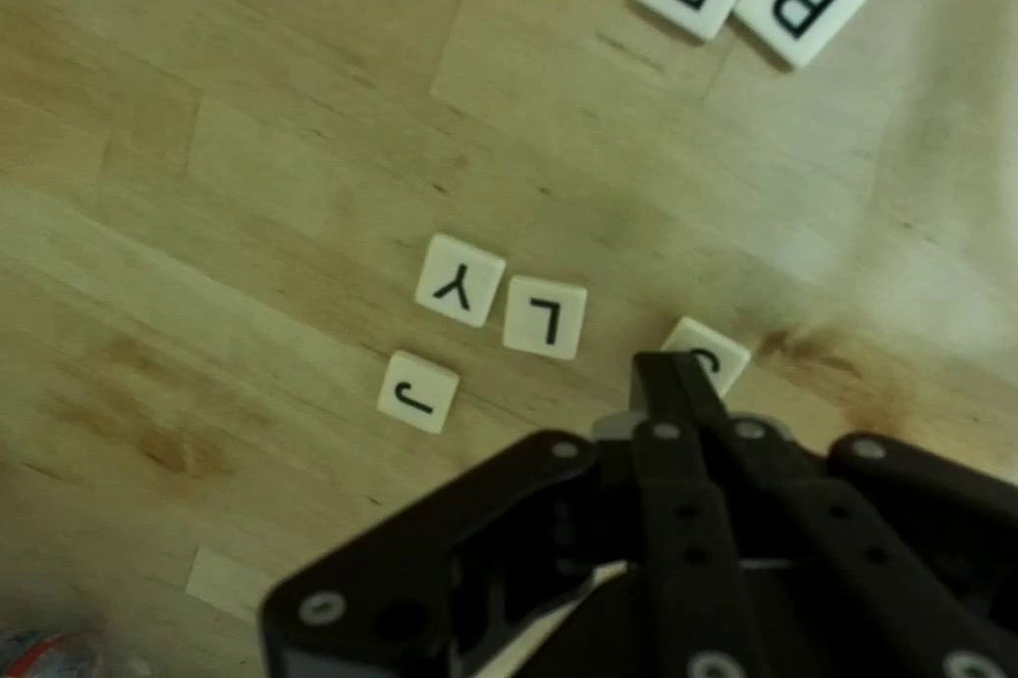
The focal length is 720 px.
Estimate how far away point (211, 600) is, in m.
0.243
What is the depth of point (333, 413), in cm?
20.3
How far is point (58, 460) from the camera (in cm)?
23.0
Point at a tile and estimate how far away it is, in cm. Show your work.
Pixel: (546, 303)
Endpoints: (506, 311), (581, 324)
Apparent size = sqrt((581 - 506)^2 + (324 - 311)^2) = 76 px
Physical size ≈ 1.9 cm
Depth = focal length * physical size / apparent size = 720 * 1.9 / 76 = 18.0 cm
